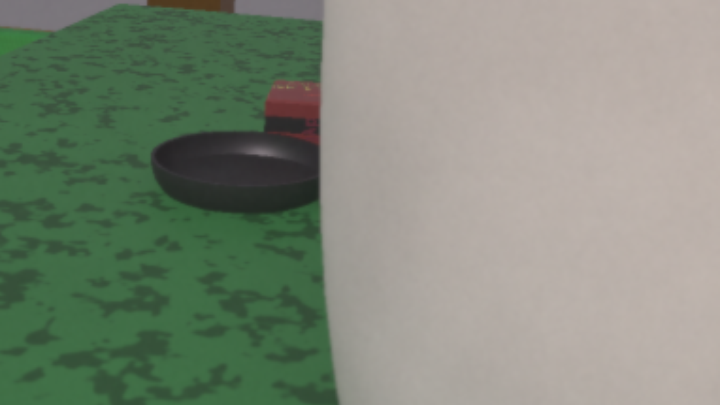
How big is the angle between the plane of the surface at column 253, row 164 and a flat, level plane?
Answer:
0 deg
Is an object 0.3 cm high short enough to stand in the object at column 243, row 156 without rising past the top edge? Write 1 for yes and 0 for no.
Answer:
1
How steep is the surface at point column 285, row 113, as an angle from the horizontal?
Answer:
90 deg
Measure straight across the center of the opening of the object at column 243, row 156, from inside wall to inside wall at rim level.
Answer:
5.1 cm
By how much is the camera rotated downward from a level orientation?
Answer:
20 deg
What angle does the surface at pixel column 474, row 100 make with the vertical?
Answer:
1 deg
